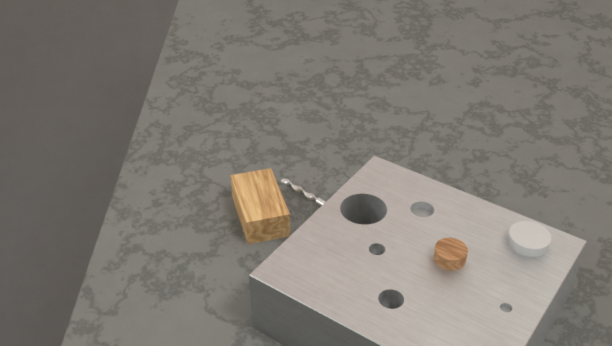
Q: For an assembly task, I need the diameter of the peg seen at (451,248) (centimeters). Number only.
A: 2.3
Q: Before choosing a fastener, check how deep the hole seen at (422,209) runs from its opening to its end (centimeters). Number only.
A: 0.6
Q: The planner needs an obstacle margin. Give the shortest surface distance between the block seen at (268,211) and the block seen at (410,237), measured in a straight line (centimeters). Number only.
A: 3.6
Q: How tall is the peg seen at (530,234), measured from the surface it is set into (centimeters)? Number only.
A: 0.8
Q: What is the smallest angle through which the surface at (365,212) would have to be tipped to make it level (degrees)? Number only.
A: 90
